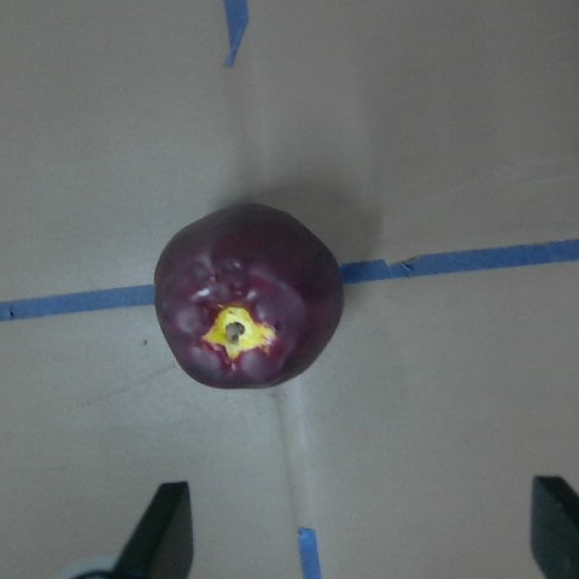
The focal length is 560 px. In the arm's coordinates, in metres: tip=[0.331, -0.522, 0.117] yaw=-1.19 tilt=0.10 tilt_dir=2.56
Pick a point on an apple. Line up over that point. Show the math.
Apple: pixel (247, 282)
Where the gripper would land: (359, 367)
Gap right in the image: about -0.037 m
Gap up in the image: about 0.055 m
Image right, in the arm's axes = (cos(yaw), sin(yaw)) = (cos(-1.19), sin(-1.19)) = (0.372, -0.928)
Image up, in the arm's axes = (-sin(yaw), cos(yaw)) = (0.928, 0.372)
Move = gap right * image right + gap up * image up = -0.037 * (0.372, -0.928) + 0.055 * (0.928, 0.372) = (0.037, 0.055) m
Goal = tip + move = (0.331, -0.522) + (0.037, 0.055) = (0.368, -0.467) m
Length of the move = sqrt(0.037^2 + 0.055^2) = 0.066 m
Lined up to begin with (within 0.02 m)? 0.066 >= 0.02, so no
